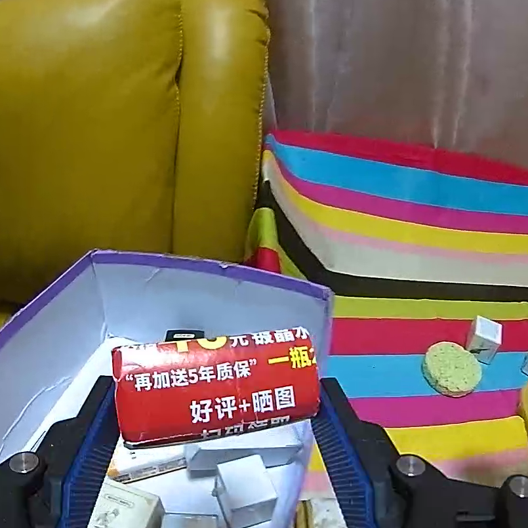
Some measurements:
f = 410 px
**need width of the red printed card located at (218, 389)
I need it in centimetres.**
The red printed card located at (218, 389): about 2.6 centimetres.

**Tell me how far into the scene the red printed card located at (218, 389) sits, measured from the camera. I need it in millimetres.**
Close to 100 millimetres.

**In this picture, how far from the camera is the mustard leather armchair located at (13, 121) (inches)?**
Maybe 13.2 inches.

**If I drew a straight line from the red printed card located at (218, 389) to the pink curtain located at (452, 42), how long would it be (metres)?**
It's about 0.680 metres.

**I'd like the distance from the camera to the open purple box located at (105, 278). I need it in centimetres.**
That's 39.7 centimetres.

